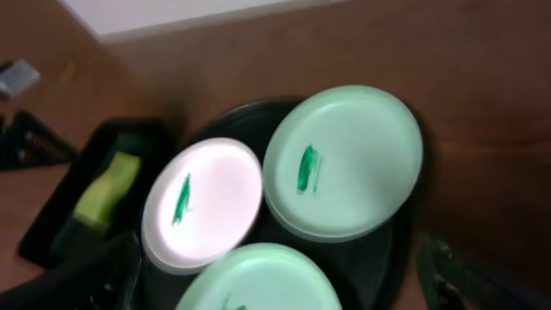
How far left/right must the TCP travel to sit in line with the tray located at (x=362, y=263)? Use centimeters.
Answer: It comes to 8.9 cm to the right.
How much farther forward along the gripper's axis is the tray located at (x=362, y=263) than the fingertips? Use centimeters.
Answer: That'd be 13.6 cm.
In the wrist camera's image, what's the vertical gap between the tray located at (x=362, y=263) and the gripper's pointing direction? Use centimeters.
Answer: The tray located at (x=362, y=263) is 14.3 cm down.
